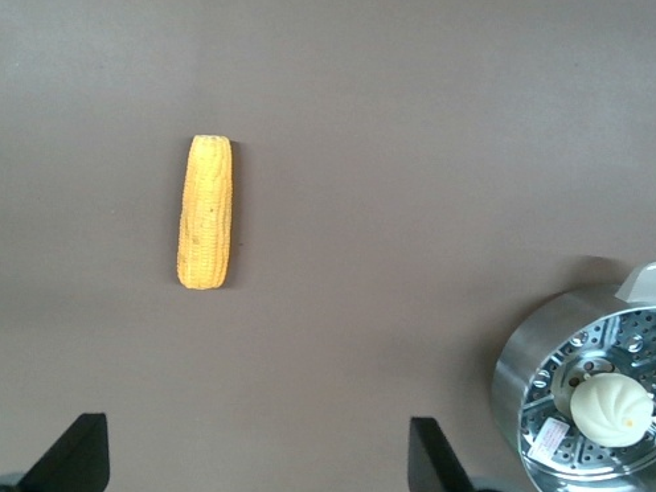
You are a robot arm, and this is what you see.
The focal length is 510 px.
### I want to know how far the spot at x=139, y=114 is from the camera. Measure in inches.
20.2

### I'd like the distance from the camera to the corn at pixel x=206, y=230. Measure in inches.
19.4

### How far away from the viewer does the spot at x=476, y=341 sit? Measure in inches.
22.6

### Tell me the distance from the viewpoint to the spot at x=357, y=438. Measure in inches.
23.4

### What depth does the camera see the spot at x=435, y=327 at? Measure in inches.
22.4

### how far between the spot at x=446, y=199 and the spot at x=581, y=146
Measure in inches.
5.7

